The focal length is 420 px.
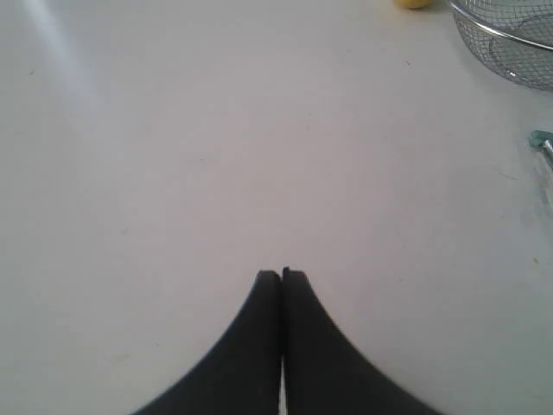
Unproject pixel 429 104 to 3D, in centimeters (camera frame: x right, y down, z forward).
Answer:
(12.4, -6.7, 34.2)

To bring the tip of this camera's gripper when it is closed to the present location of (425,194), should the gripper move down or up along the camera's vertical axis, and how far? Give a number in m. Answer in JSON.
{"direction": "up", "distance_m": 0.027}

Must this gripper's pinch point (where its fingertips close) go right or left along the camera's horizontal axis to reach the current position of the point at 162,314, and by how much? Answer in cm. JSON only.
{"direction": "left", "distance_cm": 6.3}

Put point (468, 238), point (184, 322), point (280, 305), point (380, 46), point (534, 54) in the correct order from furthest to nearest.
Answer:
point (380, 46), point (534, 54), point (468, 238), point (184, 322), point (280, 305)

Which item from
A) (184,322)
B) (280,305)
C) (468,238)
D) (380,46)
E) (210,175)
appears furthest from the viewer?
(380,46)

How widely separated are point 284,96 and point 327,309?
0.653 feet

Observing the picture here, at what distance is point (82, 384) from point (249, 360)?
0.179 meters

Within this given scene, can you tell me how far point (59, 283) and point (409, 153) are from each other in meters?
0.244

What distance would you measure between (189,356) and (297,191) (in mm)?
124

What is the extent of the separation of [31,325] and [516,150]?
325mm

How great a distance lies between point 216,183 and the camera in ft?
0.984

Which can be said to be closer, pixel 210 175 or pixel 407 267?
pixel 407 267

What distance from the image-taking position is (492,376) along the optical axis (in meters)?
0.200

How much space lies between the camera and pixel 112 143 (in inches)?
13.35

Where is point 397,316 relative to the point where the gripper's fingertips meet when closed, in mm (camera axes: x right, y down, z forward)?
(62, 35, 103)

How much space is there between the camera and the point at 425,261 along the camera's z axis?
0.244m

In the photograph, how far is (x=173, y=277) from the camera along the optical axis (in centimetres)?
25.0

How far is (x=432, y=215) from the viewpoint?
0.267 meters

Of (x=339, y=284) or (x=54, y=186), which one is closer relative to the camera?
(x=339, y=284)

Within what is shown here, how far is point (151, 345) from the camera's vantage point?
0.734 feet

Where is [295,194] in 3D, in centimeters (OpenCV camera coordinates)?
(1.4, 0.5, 28.7)

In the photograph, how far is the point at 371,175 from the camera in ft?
0.965

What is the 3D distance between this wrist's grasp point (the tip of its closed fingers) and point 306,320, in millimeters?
32

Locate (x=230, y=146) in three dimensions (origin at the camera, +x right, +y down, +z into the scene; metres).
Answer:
(-0.034, -0.032, 0.326)

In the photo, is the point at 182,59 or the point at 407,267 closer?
the point at 407,267

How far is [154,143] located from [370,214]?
17.7 centimetres

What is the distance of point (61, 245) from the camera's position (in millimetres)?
273
